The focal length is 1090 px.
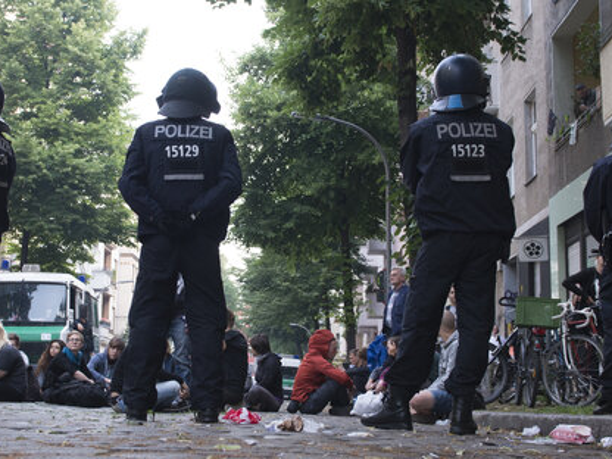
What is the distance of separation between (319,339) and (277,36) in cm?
653

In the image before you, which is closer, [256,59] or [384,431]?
[384,431]

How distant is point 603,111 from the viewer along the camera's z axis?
49.7 feet

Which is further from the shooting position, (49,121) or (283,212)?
(49,121)

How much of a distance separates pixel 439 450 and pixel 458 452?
9cm

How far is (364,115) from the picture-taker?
31.7 meters

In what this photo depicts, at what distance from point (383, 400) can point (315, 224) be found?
2522 cm

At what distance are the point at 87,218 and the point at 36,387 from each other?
77.3ft

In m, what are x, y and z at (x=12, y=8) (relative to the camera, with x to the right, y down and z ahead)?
(-10.77, -8.13, 39.80)

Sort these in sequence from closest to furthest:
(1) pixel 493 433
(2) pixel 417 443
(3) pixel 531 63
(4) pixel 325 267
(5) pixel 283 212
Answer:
(2) pixel 417 443 → (1) pixel 493 433 → (3) pixel 531 63 → (5) pixel 283 212 → (4) pixel 325 267

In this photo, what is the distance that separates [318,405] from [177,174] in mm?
8413

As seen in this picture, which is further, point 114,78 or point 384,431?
point 114,78

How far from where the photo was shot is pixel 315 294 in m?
43.5

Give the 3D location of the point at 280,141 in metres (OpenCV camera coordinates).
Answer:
(-0.79, -2.67, 33.33)

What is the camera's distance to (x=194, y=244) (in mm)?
6702

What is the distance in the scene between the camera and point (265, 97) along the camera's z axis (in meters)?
34.0

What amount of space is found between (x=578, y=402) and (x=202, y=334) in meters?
5.18

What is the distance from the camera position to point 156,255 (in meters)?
6.62

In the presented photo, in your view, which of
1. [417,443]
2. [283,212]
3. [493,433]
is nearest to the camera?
[417,443]

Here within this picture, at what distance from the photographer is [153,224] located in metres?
6.55

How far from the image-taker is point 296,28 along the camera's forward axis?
60.6 ft

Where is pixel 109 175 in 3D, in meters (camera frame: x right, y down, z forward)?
(-6.96, -1.90, 38.51)

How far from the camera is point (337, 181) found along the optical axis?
31038 millimetres
